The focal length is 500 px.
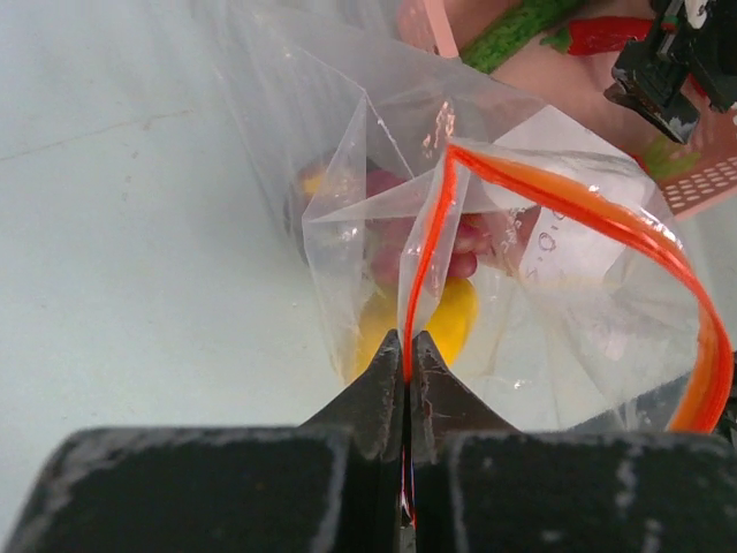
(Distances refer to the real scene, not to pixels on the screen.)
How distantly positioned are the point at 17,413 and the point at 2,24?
223mm

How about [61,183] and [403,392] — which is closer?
[403,392]

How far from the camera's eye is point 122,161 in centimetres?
31.6

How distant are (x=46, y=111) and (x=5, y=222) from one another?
69 millimetres

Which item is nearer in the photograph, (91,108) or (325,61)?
(91,108)

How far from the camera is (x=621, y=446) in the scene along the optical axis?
0.032 m

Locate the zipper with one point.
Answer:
(569, 196)

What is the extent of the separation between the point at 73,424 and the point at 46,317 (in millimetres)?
68

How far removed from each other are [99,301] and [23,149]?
0.315ft

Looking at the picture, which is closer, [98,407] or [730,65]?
[730,65]

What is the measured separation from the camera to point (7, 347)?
12.17 inches

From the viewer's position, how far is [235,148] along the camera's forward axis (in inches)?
13.00

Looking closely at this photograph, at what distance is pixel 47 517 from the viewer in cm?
3.3

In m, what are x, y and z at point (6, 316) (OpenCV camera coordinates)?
(-0.210, 0.023, 0.308)

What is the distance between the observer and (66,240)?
0.312 metres

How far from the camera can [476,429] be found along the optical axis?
0.079 metres

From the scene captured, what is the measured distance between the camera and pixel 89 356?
1.047 ft

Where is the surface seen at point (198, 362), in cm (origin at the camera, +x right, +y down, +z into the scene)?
(-10.9, 5.6, 33.4)
